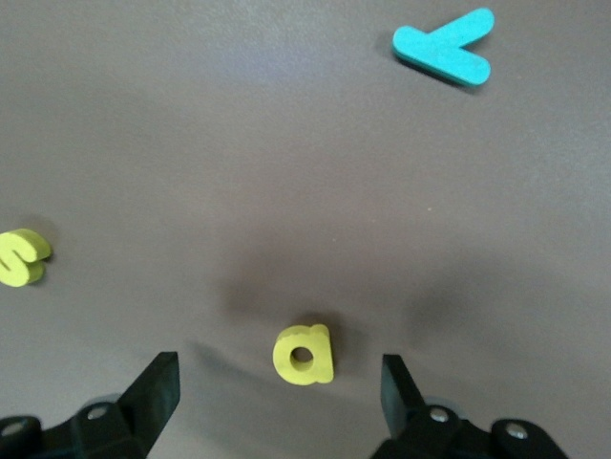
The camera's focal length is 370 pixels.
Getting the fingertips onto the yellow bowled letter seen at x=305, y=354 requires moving 0.4 in right, 0.2 in up and 0.0 in back.
